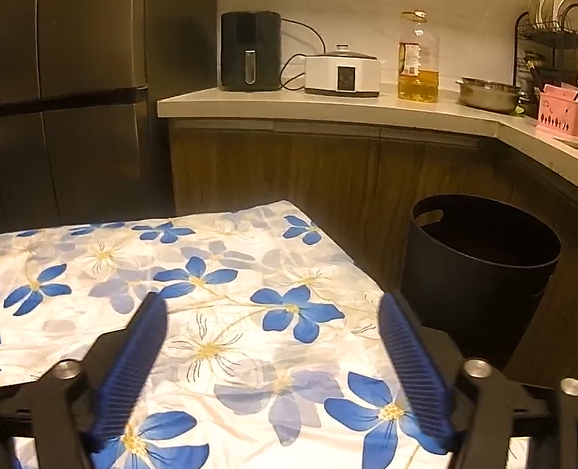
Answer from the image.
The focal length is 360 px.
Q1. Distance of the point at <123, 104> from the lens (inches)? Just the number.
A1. 32.5

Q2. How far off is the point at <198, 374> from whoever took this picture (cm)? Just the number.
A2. 29.0

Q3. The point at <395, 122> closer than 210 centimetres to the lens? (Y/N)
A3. Y

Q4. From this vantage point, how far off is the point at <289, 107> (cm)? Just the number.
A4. 90.2

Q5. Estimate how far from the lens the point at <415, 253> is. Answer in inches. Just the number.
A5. 16.9

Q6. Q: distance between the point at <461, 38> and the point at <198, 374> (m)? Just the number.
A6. 1.533

